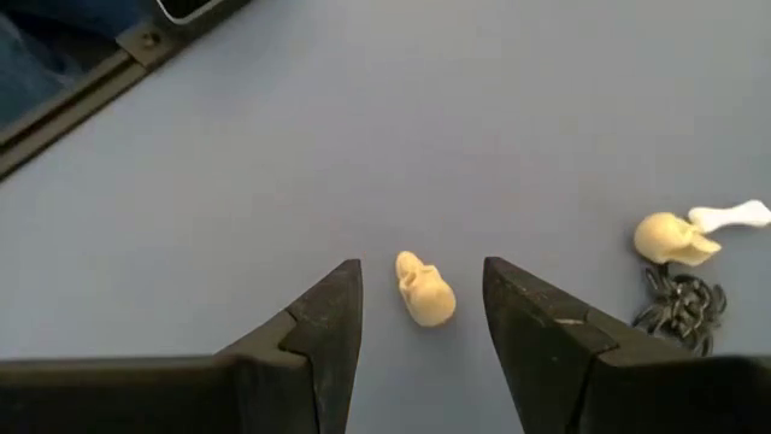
Prompt: The distance from the gripper fingertips to the cream skull at (424, 289) is what?
Response: 10 millimeters

Prompt: Which direction along the image's vertical axis must the gripper shift to point at the black spider at (681, 300)?
Response: down

Prompt: left or right of the jaws: the black spider at (681, 300)
Response: right

Prompt: I need the approach-axis distance from the fingertips to the white bone at (733, 217).
Response: 31 millimeters

